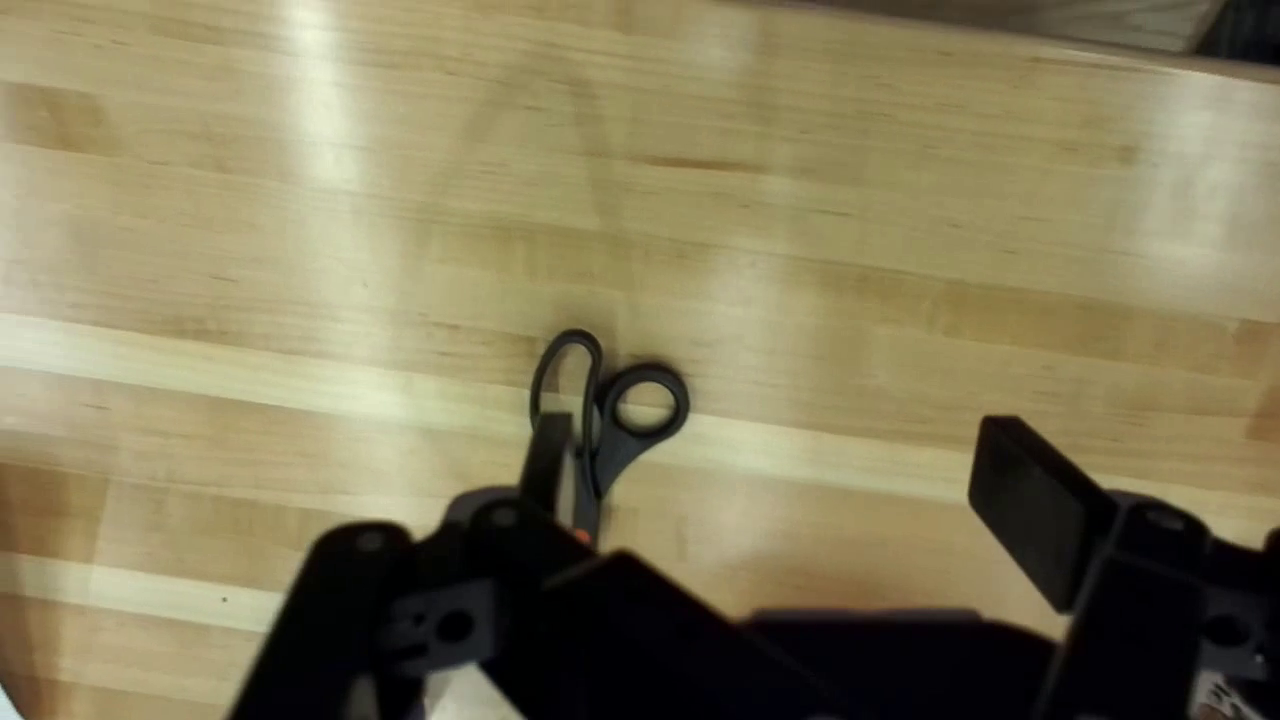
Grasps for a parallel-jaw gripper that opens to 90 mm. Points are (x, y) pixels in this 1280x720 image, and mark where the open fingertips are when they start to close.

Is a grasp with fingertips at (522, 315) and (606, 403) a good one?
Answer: No

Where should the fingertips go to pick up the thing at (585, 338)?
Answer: [[503, 372], [630, 354]]

